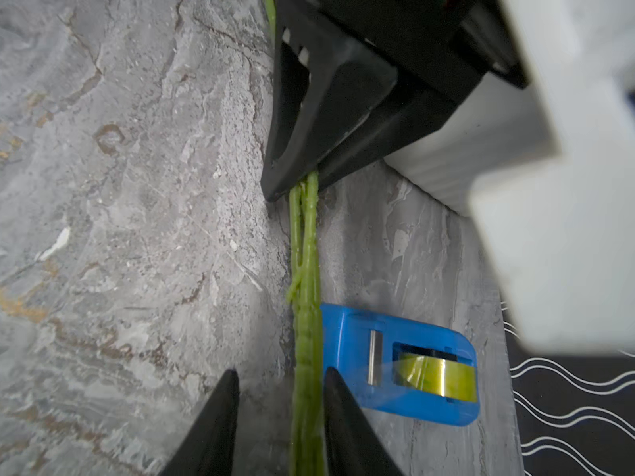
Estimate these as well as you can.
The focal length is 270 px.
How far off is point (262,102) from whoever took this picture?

17.9cm

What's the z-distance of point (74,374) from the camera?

9.4cm

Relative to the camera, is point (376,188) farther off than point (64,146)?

yes

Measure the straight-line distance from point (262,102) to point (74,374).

17.1cm

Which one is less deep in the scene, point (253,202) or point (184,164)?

point (184,164)

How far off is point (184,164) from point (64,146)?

5.1cm

